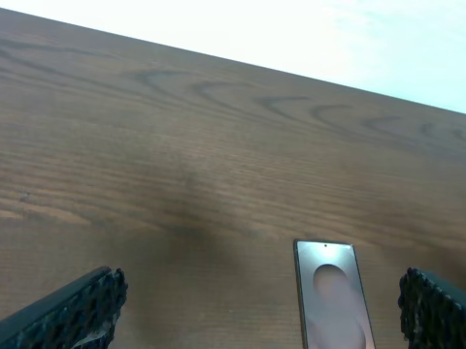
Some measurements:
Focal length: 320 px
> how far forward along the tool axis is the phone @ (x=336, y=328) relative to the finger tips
It's 152mm.
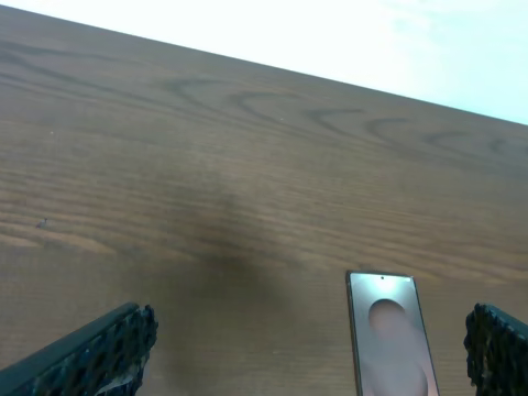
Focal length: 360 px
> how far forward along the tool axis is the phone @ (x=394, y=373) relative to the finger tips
It's 150mm.
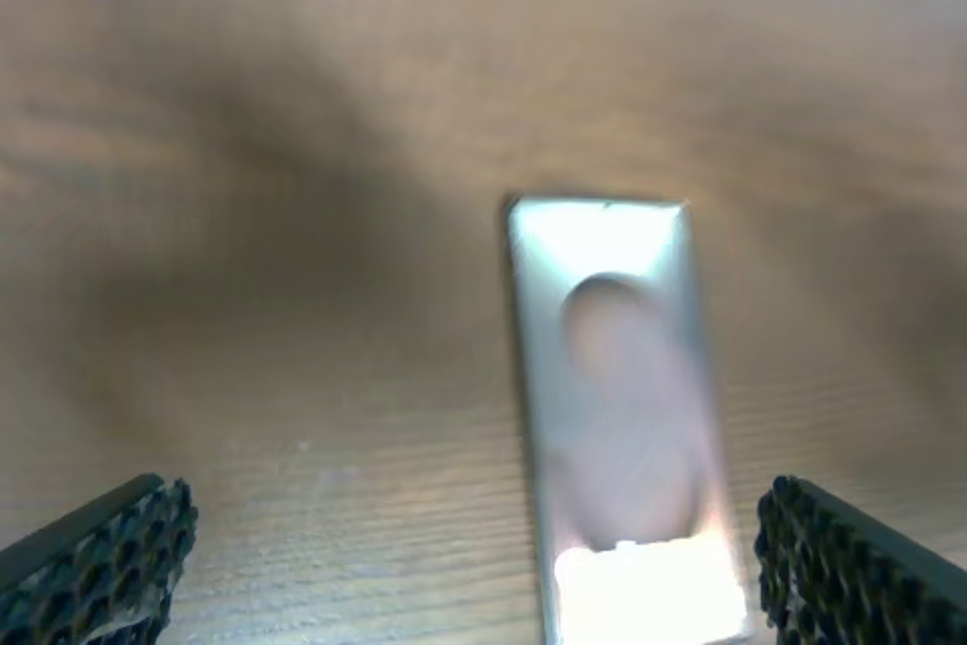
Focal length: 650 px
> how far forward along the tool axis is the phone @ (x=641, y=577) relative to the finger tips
It's 83mm.
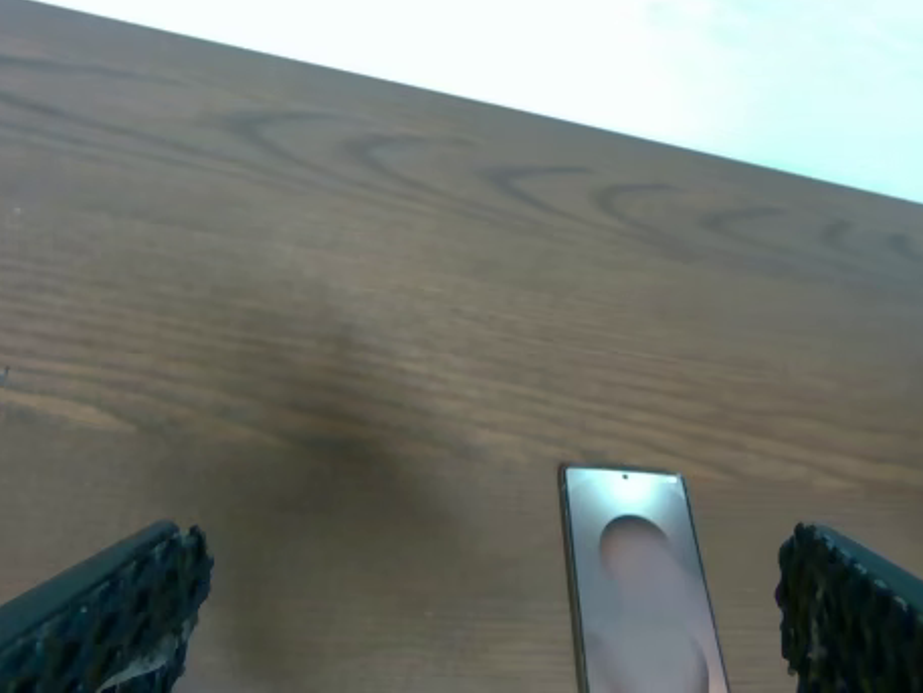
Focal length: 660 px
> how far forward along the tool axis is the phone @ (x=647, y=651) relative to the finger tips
It's 151mm.
